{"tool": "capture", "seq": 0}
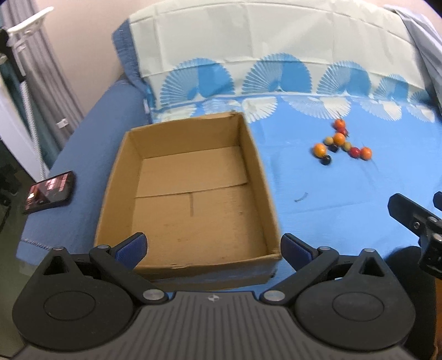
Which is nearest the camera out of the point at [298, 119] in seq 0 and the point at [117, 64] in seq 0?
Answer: Of the two, the point at [298, 119] in seq 0 and the point at [117, 64] in seq 0, the one nearest the camera is the point at [298, 119] in seq 0.
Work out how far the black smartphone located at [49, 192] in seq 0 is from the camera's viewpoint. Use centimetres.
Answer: The distance from the camera to the black smartphone located at [49, 192] in seq 0 is 30.9 centimetres.
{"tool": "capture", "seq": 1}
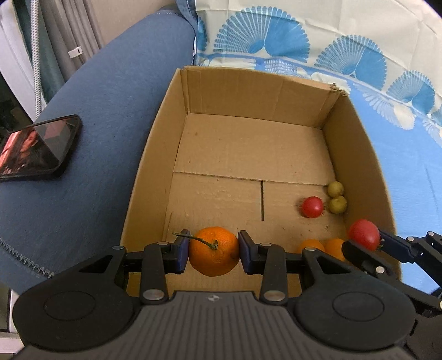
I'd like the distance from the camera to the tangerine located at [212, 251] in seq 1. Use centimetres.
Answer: The tangerine located at [212, 251] in seq 1 has a depth from the camera of 12.5 centimetres.
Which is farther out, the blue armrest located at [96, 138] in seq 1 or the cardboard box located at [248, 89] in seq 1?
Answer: Of the blue armrest located at [96, 138] in seq 1 and the cardboard box located at [248, 89] in seq 1, the one with the larger depth is the cardboard box.
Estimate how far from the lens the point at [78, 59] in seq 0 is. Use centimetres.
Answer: The range from the camera to the point at [78, 59] in seq 0 is 68.0 centimetres.
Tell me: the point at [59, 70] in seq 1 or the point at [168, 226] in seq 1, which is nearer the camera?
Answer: Looking at the point at [59, 70] in seq 1 and the point at [168, 226] in seq 1, the camera sits closer to the point at [168, 226] in seq 1.
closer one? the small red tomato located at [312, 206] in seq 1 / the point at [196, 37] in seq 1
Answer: Of the small red tomato located at [312, 206] in seq 1 and the point at [196, 37] in seq 1, the camera is closer to the small red tomato located at [312, 206] in seq 1.
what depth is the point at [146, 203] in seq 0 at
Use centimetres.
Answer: In camera coordinates, the point at [146, 203] in seq 0 has a depth of 44.0 centimetres.
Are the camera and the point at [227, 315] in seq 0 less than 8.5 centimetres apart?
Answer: Yes
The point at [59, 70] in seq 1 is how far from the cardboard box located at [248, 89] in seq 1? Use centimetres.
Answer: Going straight from the cardboard box located at [248, 89] in seq 1 to the point at [59, 70] in seq 1 covers 64.6 centimetres.
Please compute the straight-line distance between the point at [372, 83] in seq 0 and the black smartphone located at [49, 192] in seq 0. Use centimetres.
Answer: The direct distance between the point at [372, 83] in seq 0 and the black smartphone located at [49, 192] in seq 0 works out to 110.3 centimetres.
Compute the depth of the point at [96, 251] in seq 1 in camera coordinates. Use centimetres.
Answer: From the lens, the point at [96, 251] in seq 1 is about 17.5 centimetres away.
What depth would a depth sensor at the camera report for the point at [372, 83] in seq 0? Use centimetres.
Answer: The point at [372, 83] in seq 0 is at a depth of 58.6 centimetres.
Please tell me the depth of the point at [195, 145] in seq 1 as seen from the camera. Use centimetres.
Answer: The depth at the point at [195, 145] in seq 1 is 32.6 centimetres.
